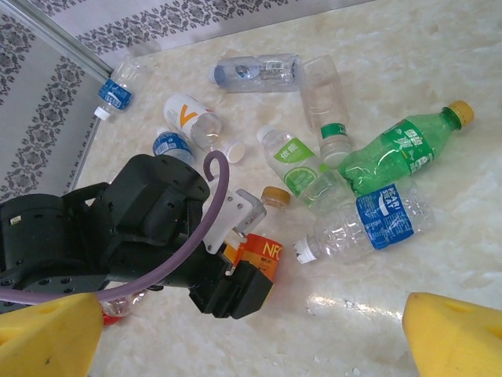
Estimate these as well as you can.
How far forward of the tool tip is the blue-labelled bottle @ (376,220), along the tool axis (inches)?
About 8.7 inches.
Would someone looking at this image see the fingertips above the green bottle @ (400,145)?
No.
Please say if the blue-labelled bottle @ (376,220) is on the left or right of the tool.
Confirmed: right.
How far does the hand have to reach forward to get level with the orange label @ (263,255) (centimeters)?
Still 25.4 centimeters.
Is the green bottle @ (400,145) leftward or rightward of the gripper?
I'm going with right.
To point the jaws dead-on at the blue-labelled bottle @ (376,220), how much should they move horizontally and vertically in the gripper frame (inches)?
It's 5.4 inches right and 4.0 inches down.
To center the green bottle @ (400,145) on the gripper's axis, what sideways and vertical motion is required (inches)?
Shift 6.8 inches right and 1.3 inches down.
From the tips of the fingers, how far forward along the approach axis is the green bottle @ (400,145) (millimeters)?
271 millimeters forward.
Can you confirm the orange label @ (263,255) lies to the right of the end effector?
yes
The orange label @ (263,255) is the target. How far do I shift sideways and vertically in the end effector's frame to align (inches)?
Shift 0.6 inches right and 6.9 inches down.
